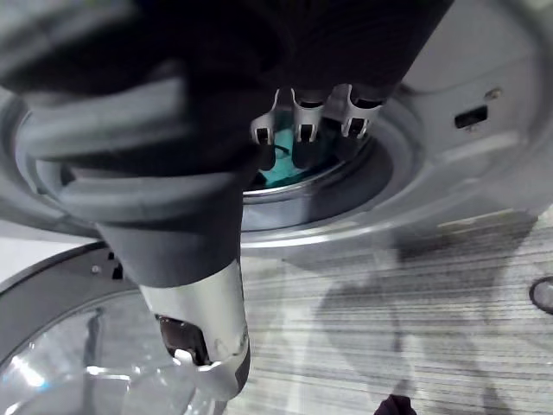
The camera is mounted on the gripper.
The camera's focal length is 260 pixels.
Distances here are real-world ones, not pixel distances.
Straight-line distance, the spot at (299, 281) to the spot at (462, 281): 37 cm.
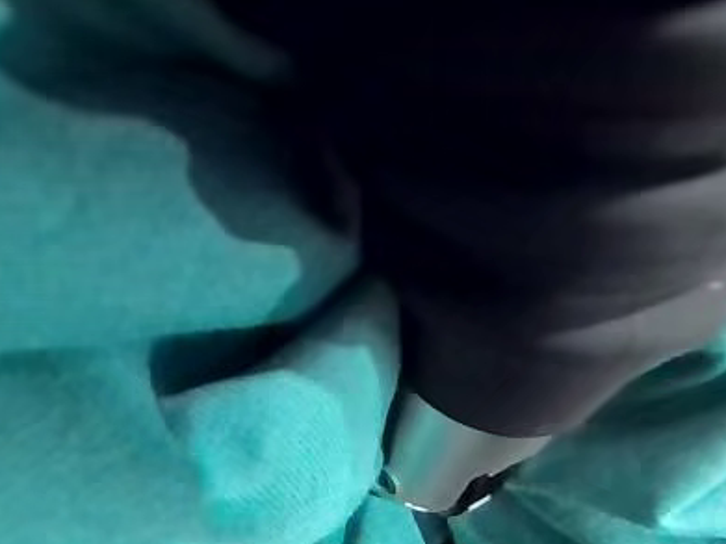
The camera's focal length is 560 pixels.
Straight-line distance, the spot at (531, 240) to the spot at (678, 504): 5 cm.
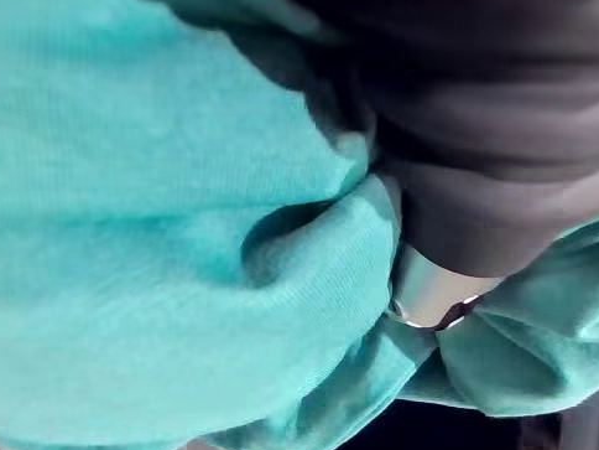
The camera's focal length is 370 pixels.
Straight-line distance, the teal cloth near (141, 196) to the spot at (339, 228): 3 cm.
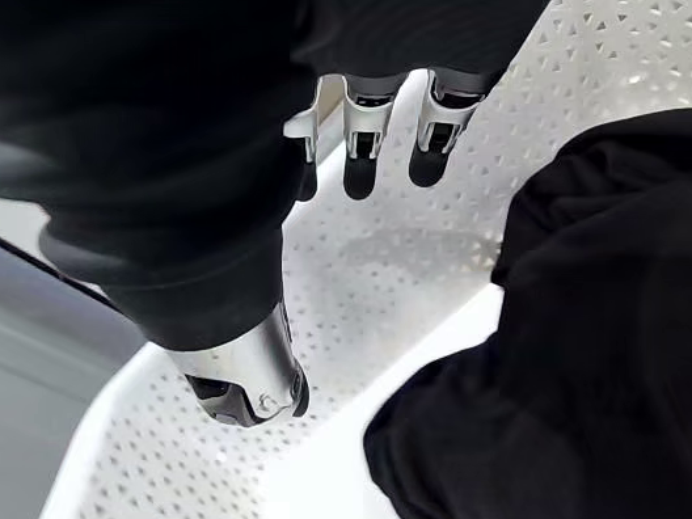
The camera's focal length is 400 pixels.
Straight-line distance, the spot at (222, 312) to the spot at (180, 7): 4 cm.
